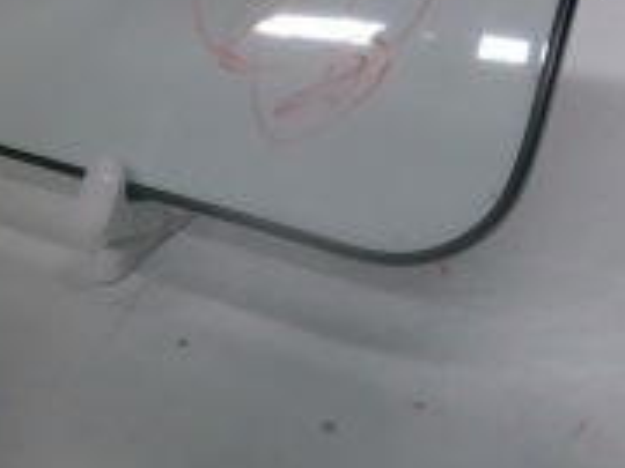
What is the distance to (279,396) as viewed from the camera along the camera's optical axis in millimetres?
183

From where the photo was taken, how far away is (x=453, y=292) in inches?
8.31

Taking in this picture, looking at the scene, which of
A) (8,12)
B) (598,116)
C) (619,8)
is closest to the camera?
(8,12)

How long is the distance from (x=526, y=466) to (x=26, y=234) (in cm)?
16.1

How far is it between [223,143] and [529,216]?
0.327 feet

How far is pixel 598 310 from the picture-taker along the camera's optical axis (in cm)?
20.5

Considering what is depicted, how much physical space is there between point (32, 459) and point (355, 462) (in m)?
0.07

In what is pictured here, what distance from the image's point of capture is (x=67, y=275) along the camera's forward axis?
0.22 metres

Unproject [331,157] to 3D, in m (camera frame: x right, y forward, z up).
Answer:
(0.004, 0.188, 0.019)

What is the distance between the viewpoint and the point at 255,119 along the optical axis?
19.5 cm

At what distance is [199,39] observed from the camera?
0.664 feet

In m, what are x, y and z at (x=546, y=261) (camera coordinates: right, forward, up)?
(0.066, 0.221, -0.008)

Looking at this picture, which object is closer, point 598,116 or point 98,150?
point 98,150

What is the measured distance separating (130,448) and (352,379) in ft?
0.18

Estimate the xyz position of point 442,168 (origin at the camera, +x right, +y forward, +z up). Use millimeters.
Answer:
(30, 179, 15)

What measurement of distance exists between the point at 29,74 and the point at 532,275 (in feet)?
0.52

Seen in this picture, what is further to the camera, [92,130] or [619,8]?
[619,8]

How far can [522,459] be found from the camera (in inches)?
6.65

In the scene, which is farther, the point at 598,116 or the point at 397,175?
the point at 598,116

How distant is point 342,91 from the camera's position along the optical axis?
18.8 cm

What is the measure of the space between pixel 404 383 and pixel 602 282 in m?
0.07

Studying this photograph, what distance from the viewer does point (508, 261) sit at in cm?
22.1

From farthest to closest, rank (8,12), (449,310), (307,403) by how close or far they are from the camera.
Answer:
1. (8,12)
2. (449,310)
3. (307,403)
